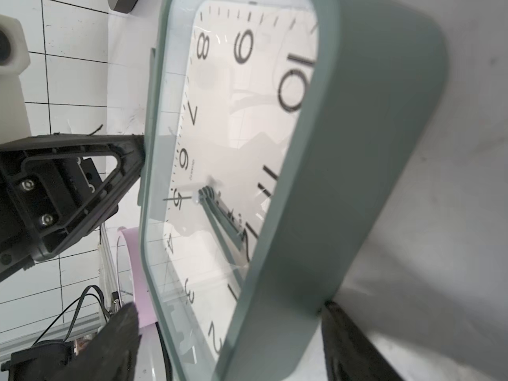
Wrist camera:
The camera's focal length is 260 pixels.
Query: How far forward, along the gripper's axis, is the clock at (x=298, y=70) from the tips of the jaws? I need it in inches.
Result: 0.4 inches ahead.
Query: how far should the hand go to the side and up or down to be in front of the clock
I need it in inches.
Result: That's 0.7 inches to the right and 3.1 inches up.
